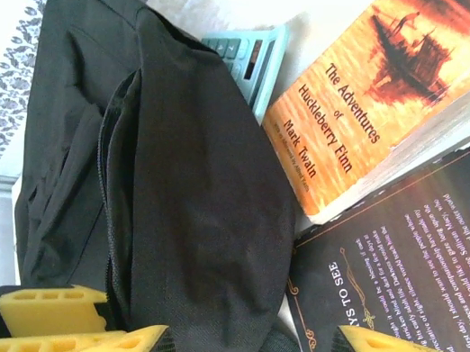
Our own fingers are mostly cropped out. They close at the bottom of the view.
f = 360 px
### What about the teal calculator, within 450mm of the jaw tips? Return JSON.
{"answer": true}

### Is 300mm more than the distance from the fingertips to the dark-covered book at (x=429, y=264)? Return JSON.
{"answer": true}

